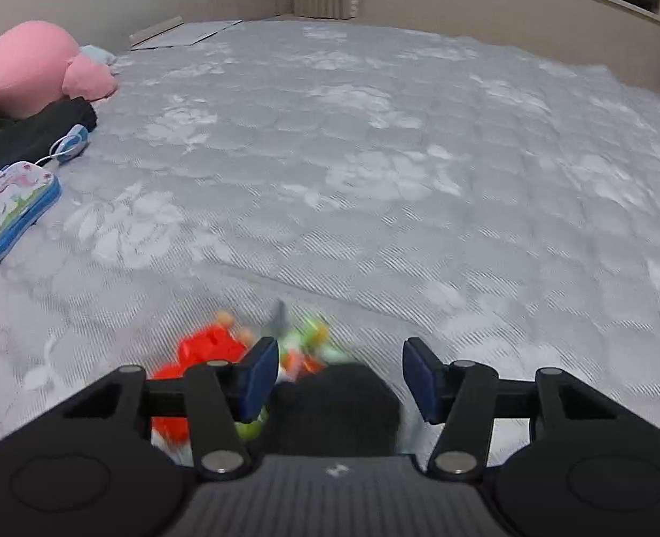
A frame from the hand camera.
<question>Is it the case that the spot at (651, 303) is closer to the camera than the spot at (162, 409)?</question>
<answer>No</answer>
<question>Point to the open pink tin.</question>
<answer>Not in view</answer>
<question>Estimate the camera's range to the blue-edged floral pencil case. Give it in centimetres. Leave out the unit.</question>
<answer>36</answer>
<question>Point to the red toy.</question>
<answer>(210, 347)</answer>
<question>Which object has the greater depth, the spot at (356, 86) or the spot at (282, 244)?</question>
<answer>spot at (356, 86)</answer>
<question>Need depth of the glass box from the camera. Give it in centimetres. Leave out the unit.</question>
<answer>Not in this picture</answer>
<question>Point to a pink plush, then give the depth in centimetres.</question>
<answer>(28, 69), 54 centimeters</answer>
